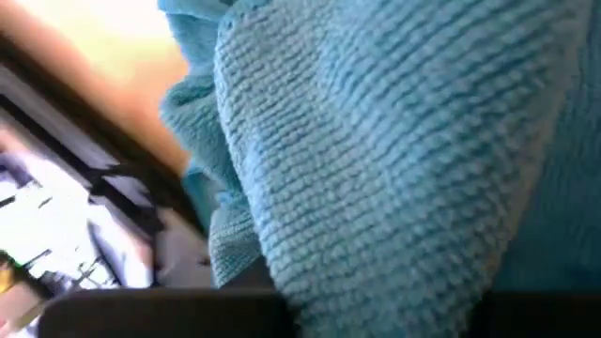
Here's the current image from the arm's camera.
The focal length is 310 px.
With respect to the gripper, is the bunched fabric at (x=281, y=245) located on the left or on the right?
left
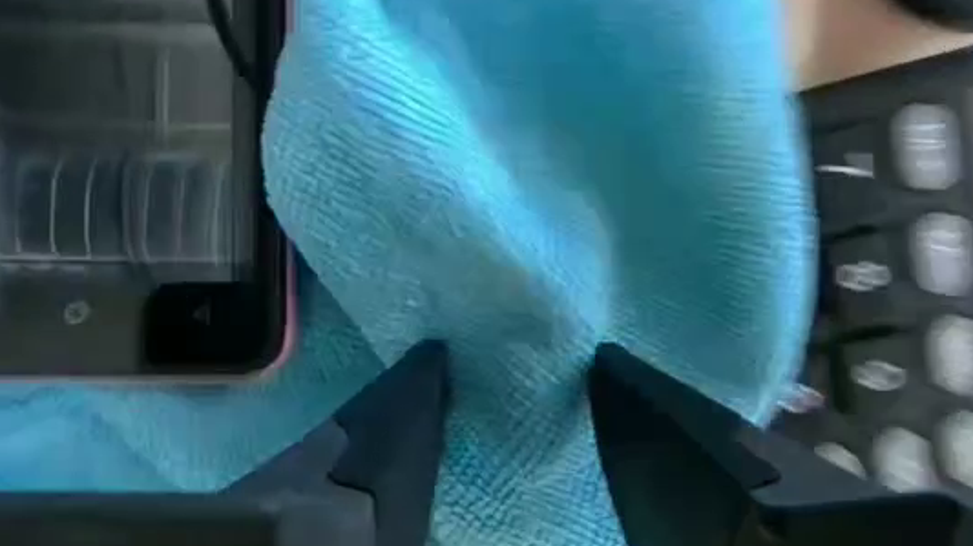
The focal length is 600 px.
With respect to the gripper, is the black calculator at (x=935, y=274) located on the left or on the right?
right
